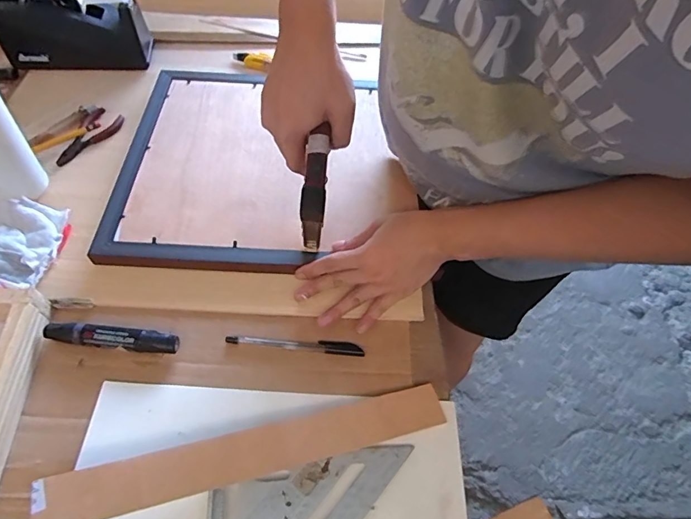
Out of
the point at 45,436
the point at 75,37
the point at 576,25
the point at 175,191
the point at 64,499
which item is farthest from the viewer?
the point at 75,37

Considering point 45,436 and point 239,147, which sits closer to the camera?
point 45,436

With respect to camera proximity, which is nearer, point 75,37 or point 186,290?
point 186,290

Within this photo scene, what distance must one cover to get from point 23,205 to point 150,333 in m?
0.24

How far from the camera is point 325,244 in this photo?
1.646 feet

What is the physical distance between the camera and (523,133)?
1.182 ft

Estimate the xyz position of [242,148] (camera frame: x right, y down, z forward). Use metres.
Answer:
(-0.137, -0.145, 0.578)

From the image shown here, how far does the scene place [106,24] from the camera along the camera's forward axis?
65.1 centimetres

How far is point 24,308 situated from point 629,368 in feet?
4.84

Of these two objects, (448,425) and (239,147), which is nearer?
(448,425)

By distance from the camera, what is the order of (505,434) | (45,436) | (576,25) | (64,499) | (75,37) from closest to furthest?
(576,25), (64,499), (45,436), (75,37), (505,434)

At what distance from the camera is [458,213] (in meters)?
0.44

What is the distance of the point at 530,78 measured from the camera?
31.6 centimetres

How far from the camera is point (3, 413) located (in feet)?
1.22

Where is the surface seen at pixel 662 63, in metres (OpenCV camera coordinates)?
(0.133, -0.082, 0.191)

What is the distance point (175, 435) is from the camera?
397 mm

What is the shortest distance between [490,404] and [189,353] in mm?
992

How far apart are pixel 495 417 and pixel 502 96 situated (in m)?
1.06

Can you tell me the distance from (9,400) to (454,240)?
441 millimetres

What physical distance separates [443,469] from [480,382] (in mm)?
922

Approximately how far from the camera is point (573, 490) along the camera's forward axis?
1.10 meters

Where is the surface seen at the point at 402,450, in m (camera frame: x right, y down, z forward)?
(0.053, 0.180, 0.404)

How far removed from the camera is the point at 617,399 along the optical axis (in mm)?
1232
